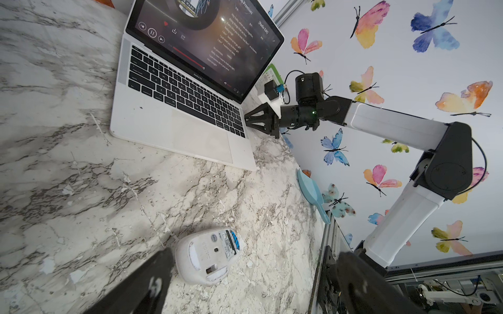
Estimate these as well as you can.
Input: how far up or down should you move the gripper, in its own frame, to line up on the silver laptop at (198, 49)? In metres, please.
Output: 0.116 m up
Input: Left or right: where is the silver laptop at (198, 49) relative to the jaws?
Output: Left
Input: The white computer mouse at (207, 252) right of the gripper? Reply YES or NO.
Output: NO
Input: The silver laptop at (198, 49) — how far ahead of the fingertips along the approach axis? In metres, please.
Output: 0.382 m
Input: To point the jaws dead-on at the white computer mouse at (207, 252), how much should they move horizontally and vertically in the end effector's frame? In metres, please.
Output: 0.063 m to the left, then 0.122 m down
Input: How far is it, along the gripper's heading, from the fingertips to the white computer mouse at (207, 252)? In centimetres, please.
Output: 9.6 cm
